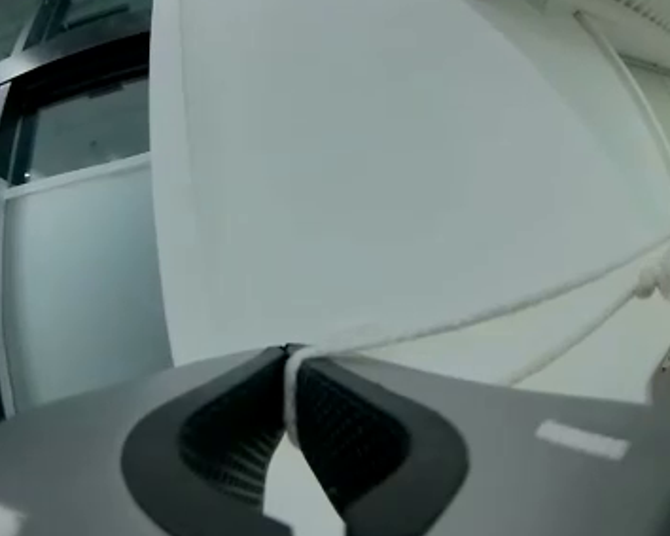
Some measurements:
Who's closer to the camera, the surface at (231,152) or the surface at (69,89)?
The surface at (231,152) is in front.

What's the length of the vector from the surface at (468,203) to the surface at (231,152)?
Around 61.0 centimeters, point to point.

Compute the depth of the surface at (468,203) in camera coordinates.
Around 70.8 centimeters.

Under 40 centimeters from the camera, the surface at (264,220)?
no

For my depth test, please say which of the surface at (362,29) and the surface at (99,175) is the farther object.
Looks like the surface at (99,175).

Guess how far the surface at (207,74) is from the lens.
Maybe 60.5 centimeters.

How far would I have to move to get from the surface at (362,29) to the surface at (69,89) in a straight line?
I'd say 144.9 centimeters.

